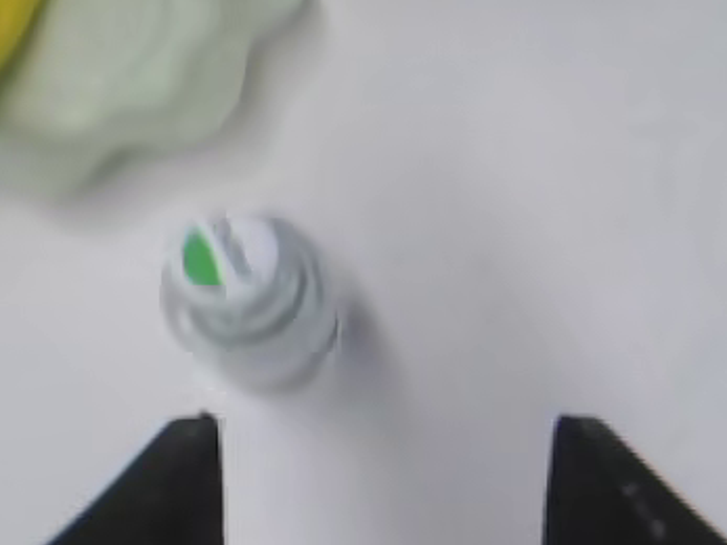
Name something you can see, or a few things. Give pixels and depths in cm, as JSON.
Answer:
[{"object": "bottle", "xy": [250, 298], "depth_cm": 28.6}]

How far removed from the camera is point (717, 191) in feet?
1.54

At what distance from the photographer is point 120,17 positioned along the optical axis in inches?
19.12

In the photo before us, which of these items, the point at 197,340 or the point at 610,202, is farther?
the point at 610,202

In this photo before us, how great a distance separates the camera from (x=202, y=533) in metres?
0.11

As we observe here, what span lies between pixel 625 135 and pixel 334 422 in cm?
18.7

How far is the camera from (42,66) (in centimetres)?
48.0

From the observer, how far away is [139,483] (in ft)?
0.33

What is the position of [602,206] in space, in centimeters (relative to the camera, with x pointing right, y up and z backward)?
(10.8, 3.0, -46.7)

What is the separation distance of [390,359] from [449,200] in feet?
0.25

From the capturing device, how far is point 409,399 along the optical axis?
1.474 ft

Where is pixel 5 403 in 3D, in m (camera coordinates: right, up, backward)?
(-0.154, -0.056, -0.449)

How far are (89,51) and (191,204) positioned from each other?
0.09 metres

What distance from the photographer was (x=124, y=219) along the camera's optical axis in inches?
18.31

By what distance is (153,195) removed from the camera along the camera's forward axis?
46.7cm

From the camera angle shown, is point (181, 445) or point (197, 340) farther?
point (197, 340)

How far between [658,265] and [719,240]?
0.03 m
